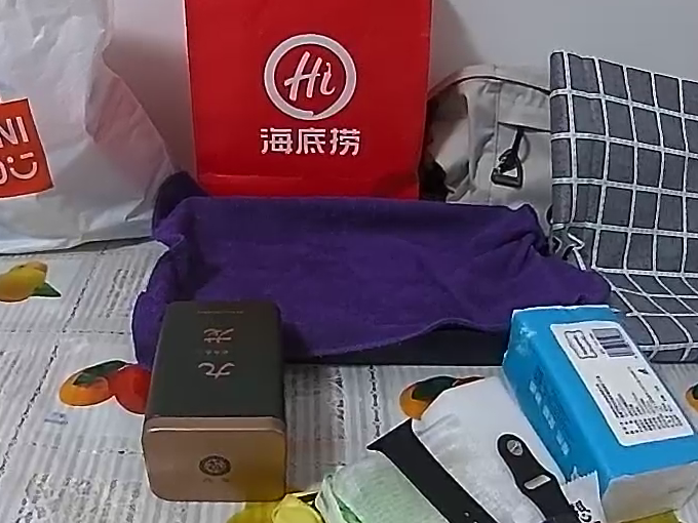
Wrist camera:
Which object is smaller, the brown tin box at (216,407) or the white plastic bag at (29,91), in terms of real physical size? brown tin box
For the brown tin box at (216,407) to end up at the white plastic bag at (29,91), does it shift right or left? left
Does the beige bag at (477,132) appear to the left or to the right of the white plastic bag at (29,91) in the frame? right
